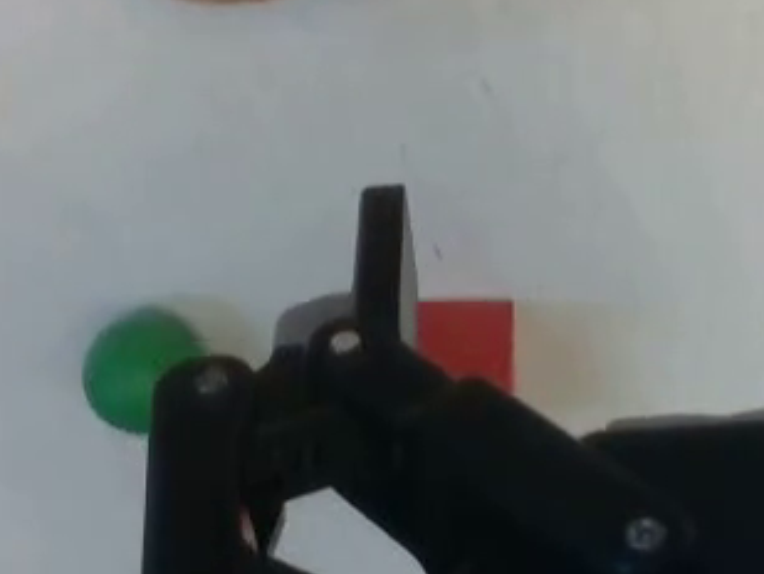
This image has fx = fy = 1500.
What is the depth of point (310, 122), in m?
0.49
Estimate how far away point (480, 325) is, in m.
0.52
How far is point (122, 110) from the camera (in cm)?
48.7
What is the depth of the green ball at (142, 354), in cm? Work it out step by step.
Real span ≈ 4.4 cm
Endpoints: (100, 415), (171, 314)
Apparent span = sqrt((171 - 100)^2 + (415 - 314)^2) = 123 px
Depth = focal length * real span / apparent span = 1500 * 4.4 / 123 = 53.7 cm
